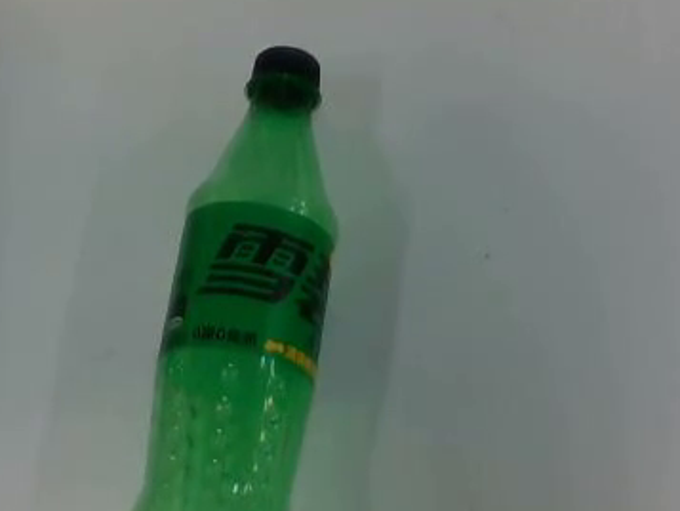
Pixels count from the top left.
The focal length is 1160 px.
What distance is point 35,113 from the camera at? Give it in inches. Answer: 20.8 in
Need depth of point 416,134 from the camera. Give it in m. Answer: 0.524 m
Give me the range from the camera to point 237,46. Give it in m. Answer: 0.544 m
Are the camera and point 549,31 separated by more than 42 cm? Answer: Yes
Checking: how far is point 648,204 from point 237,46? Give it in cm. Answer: 19.6 cm
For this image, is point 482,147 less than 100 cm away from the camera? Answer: Yes
